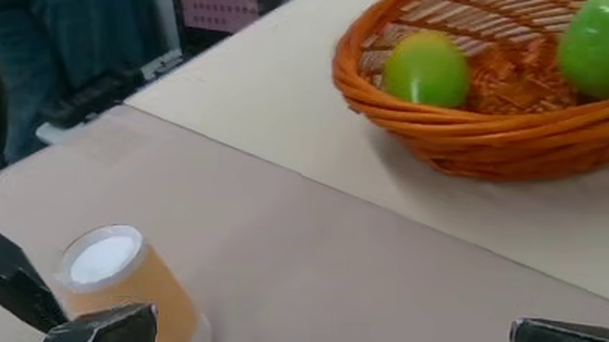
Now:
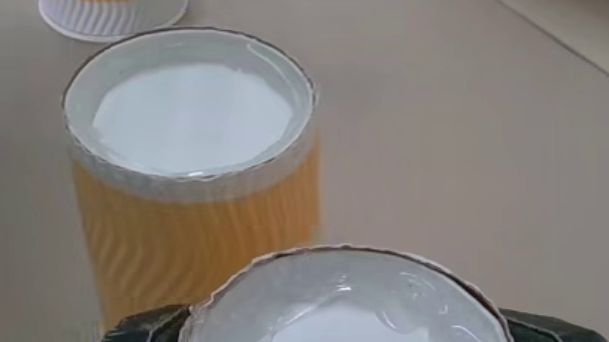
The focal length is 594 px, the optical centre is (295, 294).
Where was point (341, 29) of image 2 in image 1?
[328, 310]
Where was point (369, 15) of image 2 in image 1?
[346, 287]
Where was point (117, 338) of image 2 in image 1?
on the gripper
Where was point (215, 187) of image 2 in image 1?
out of view
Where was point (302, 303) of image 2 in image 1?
out of view
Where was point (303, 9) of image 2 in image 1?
[296, 301]
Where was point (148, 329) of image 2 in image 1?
on the gripper
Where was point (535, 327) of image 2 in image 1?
on the gripper
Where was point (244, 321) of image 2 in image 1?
out of view
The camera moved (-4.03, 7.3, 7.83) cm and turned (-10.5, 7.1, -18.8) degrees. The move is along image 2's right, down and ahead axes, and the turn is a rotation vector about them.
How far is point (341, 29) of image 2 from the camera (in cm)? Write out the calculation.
In image 1: (328, 310)
Lens distortion: small
With the camera's turn undone = (328, 310) rotated by (10.5, -7.1, 18.8) degrees = (266, 200)
Parallax in y = 200 - 29 = 171 px
Pixels from centre = 200 - 294 = -94 px
Depth = (focal length * move down - pixels from centre * move ahead) / parallax = (594 * 7.3 - (-94) * 7.83) / 171 = (4336.2 - (-736.02)) / 171 = 5072.22 / 171 = 29.7 cm
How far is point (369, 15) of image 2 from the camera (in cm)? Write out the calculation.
In image 1: (346, 287)
Lens distortion: small
With the camera's turn undone = (346, 287) rotated by (10.5, -7.1, 18.8) degrees = (291, 184)
Parallax in y = 184 - 15 = 169 px
Pixels from centre = 184 - 294 = -110 px
Depth = (focal length * move down - pixels from centre * move ahead) / parallax = (594 * 7.3 - (-110) * 7.83) / 169 = (4336.2 - (-861.3)) / 169 = 5197.5 / 169 = 30.8 cm
